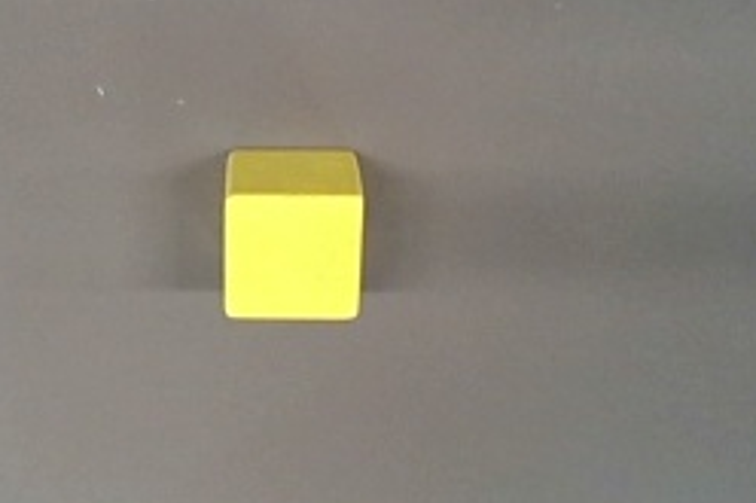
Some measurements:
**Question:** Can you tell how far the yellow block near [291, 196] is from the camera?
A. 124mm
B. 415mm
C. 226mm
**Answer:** B

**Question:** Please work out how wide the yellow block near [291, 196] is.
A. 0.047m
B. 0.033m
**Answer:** A

